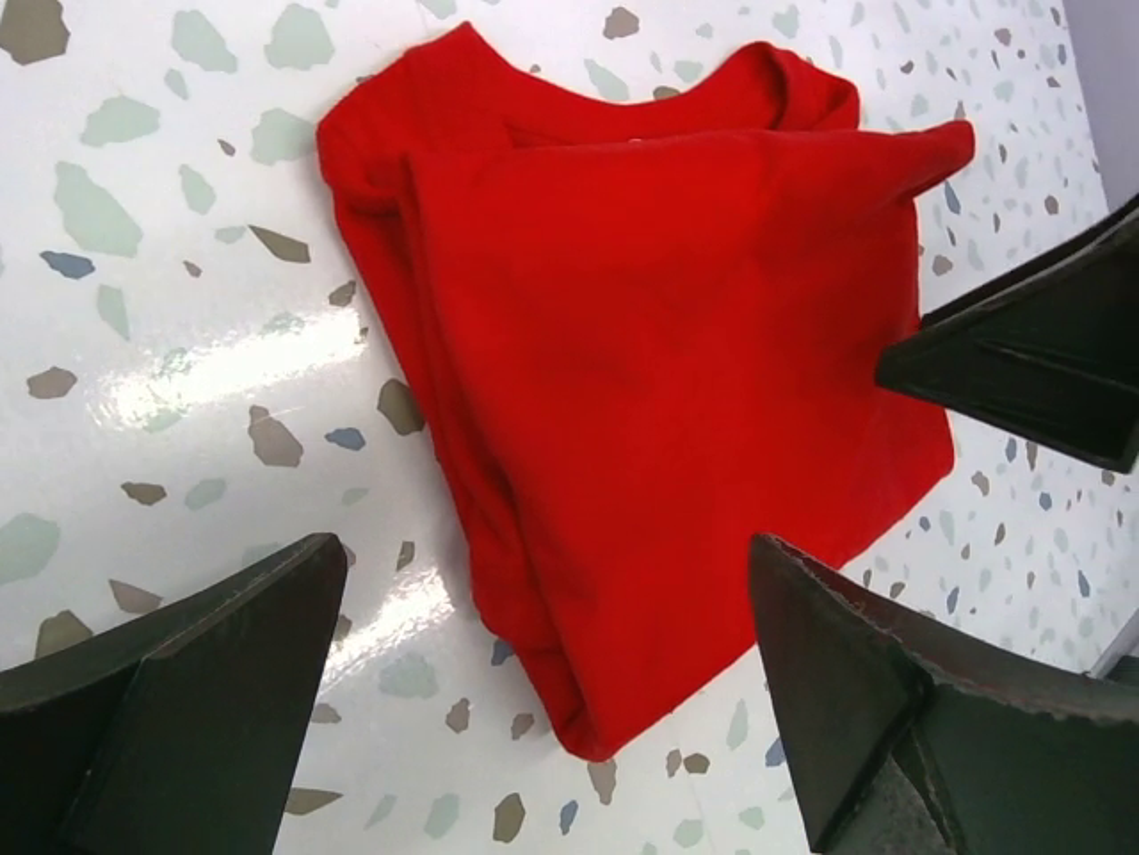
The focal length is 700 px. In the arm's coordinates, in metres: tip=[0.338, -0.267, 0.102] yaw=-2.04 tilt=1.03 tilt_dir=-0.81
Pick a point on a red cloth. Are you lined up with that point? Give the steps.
Red cloth: at (643, 303)
Where the gripper would land if lowered straight down: (415, 531)
Error right in the image ≈ 0.063 m
Error up in the image ≈ 0.075 m
Image right, in the arm's axes = (cos(yaw), sin(yaw)) = (cos(-2.04), sin(-2.04)) = (-0.452, -0.892)
Image up, in the arm's axes = (-sin(yaw), cos(yaw)) = (0.892, -0.452)
Move = error right × image right + error up × image up = 0.063 × (-0.452, -0.892) + 0.075 × (0.892, -0.452) = (0.038, -0.090) m
Target = tip + move = (0.338, -0.267) + (0.038, -0.090) = (0.376, -0.357) m
Length of the move = √(0.038² + (-0.090)²) = 0.098 m
Lined up (within 0.02 m)? 0.098 ≥ 0.02, so no
